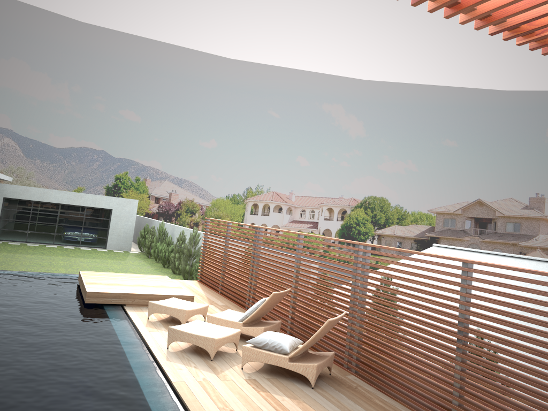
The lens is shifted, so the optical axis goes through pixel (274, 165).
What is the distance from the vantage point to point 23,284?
975 cm

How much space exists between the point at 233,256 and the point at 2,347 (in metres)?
5.68

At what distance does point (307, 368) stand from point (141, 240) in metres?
20.3

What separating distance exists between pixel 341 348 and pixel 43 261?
1439 cm

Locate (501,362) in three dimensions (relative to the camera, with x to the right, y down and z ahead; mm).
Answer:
(2094, 1810, 4350)

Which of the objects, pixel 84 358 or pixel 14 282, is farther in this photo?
pixel 14 282

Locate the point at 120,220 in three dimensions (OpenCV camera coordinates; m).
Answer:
(-8.22, 2.92, 25.34)

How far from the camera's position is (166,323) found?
7.86 metres

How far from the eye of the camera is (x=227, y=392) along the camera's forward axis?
5.15 m

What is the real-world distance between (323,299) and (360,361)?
115 cm

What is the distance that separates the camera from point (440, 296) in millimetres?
5127

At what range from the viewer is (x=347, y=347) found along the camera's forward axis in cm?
652

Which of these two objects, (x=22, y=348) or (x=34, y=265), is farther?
(x=34, y=265)

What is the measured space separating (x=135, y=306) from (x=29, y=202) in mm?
17679

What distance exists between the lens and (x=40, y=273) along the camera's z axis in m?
11.3

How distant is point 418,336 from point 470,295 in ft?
3.08

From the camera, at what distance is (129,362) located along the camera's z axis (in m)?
5.76

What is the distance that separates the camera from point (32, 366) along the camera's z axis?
5253 mm

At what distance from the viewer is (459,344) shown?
482cm

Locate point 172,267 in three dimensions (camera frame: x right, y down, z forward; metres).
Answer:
(-3.91, 3.91, 18.14)

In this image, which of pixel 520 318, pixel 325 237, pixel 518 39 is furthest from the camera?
pixel 325 237

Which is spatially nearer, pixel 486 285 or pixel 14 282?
pixel 14 282

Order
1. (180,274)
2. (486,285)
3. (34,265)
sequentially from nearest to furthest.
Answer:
(486,285) → (34,265) → (180,274)
